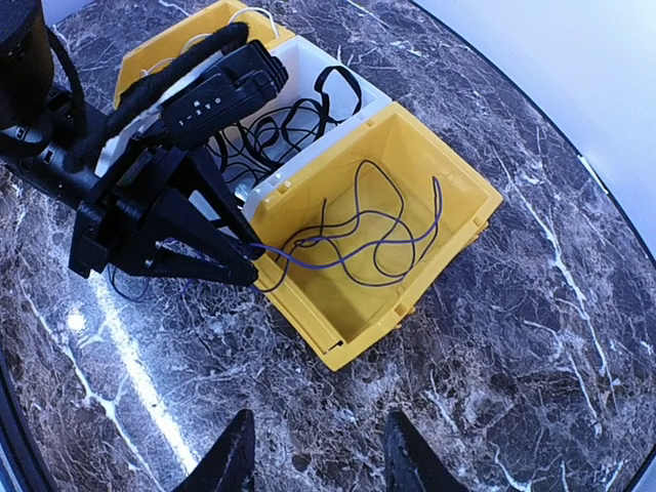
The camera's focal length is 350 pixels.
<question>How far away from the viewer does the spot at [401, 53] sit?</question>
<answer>Maybe 398 mm.</answer>
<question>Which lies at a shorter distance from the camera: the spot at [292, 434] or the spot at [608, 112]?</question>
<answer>The spot at [292, 434], by the look of it.</answer>
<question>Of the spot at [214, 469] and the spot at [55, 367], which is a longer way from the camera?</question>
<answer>My answer is the spot at [55, 367].</answer>
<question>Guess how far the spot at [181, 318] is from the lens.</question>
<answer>288 mm or so.</answer>
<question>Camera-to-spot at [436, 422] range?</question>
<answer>Approximately 262 mm.</answer>
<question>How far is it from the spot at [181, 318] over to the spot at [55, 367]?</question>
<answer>About 152 mm apart.</answer>
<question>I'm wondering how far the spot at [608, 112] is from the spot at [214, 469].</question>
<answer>About 500 mm.</answer>
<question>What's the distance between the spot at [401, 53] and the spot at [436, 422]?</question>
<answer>They're about 420 mm apart.</answer>
